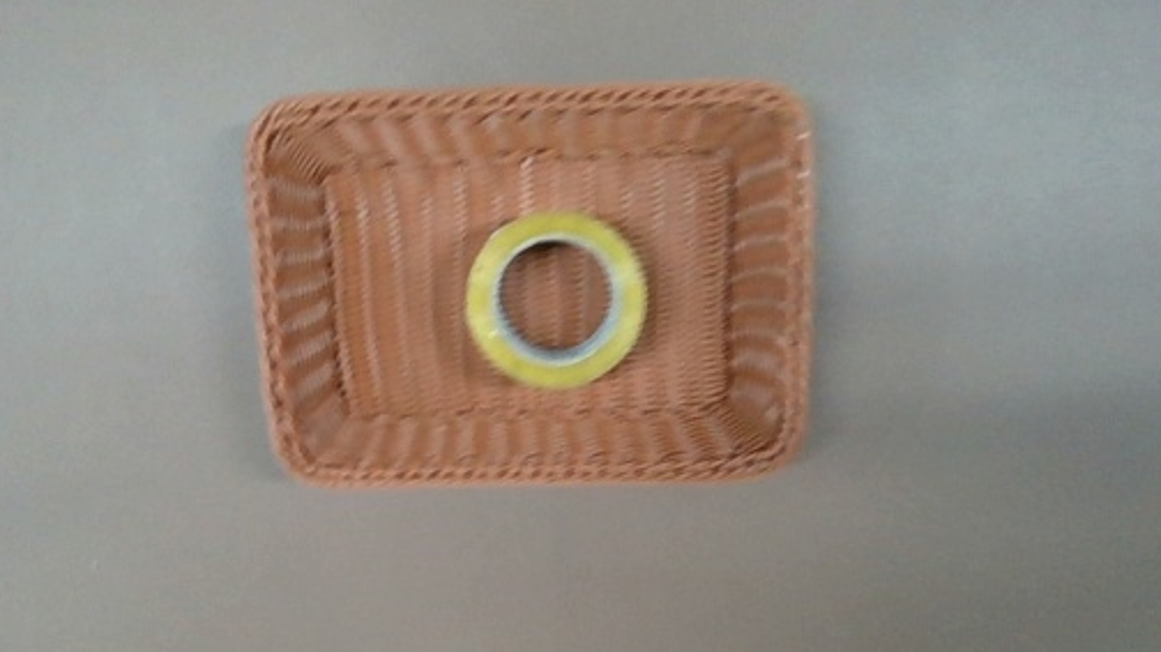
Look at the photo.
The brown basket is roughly 9.6 in across.
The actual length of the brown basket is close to 13.5 in.
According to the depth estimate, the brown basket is 23.8 in from the camera.
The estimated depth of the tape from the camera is 23.0 in.
